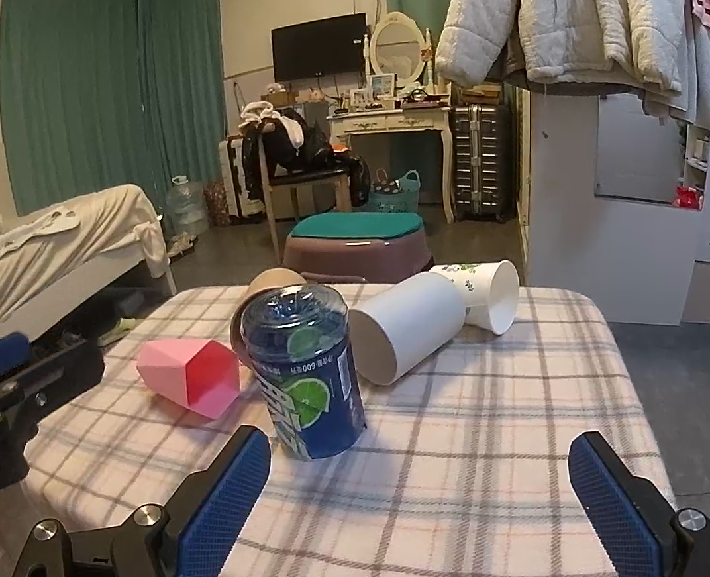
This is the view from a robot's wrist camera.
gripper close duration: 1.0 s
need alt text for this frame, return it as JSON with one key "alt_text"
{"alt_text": "Gripper view of a checked tablecloth with several containers on it, in a lived-in bedroom"}
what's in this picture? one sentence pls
A robot gripper faces a small table with a plaid cloth holding cups and other containers, with a bed, a dressing table and hanging jackets in the room behind.
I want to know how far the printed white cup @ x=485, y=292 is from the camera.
357 millimeters
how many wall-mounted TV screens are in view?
Just one
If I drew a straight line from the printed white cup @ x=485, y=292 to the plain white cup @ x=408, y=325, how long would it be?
86 millimeters
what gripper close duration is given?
The gripper close duration is 1.0 s.
